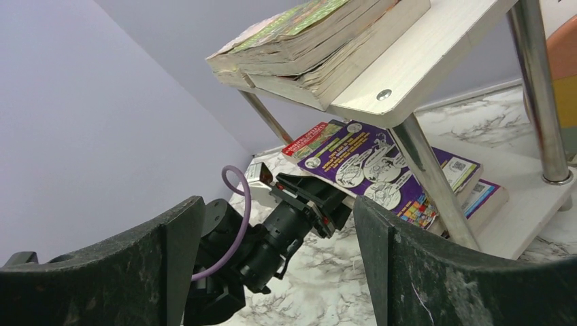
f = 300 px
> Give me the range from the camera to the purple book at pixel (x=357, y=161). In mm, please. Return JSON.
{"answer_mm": 403}
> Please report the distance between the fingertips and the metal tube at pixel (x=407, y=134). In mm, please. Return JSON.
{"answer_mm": 138}
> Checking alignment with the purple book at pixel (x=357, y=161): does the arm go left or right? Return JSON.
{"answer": "right"}
